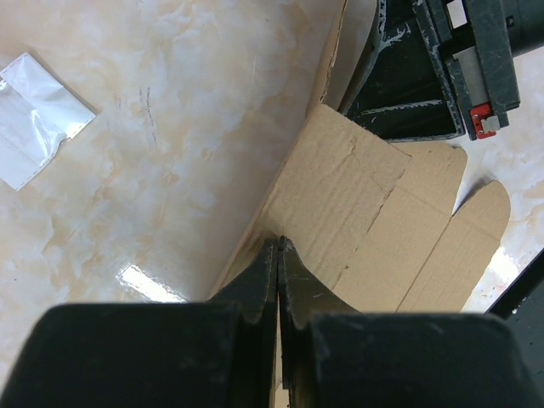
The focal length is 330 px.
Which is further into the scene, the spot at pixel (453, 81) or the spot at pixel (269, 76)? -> the spot at pixel (269, 76)
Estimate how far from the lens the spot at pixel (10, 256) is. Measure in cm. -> 21.8 centimeters
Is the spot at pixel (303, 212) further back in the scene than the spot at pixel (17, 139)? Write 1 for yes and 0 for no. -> 0
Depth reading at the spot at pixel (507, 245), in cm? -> 27.6 centimeters
